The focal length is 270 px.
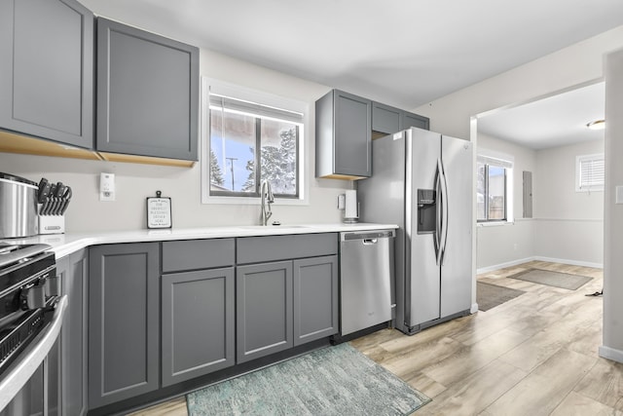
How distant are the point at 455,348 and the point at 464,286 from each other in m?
0.83

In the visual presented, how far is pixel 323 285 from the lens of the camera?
213 centimetres

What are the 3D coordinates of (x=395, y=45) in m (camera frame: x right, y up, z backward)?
(0.73, 1.41, -2.32)

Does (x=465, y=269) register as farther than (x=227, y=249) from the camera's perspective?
Yes

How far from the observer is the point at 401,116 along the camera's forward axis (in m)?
3.15

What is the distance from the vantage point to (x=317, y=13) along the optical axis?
193 cm

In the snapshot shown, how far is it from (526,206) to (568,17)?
500cm

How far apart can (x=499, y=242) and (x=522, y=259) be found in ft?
3.52

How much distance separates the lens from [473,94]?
2996 millimetres

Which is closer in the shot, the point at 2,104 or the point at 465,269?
the point at 2,104

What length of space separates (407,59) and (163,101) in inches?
85.2

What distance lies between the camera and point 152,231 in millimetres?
1848

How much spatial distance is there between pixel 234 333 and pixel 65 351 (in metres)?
0.83

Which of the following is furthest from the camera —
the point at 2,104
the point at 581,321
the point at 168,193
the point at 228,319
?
the point at 581,321

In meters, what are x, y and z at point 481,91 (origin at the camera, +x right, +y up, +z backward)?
(1.85, 1.28, -2.92)

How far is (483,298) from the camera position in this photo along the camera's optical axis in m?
3.43

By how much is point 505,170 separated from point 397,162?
426cm

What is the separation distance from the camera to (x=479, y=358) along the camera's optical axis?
6.70 feet

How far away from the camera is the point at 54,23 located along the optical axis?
140 cm

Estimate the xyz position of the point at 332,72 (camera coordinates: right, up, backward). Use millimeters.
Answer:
(215, 1387, -2744)

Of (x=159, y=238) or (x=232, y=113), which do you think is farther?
(x=232, y=113)

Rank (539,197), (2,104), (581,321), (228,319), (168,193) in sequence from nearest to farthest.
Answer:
1. (2,104)
2. (228,319)
3. (168,193)
4. (581,321)
5. (539,197)

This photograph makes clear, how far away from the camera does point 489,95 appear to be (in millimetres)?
2852
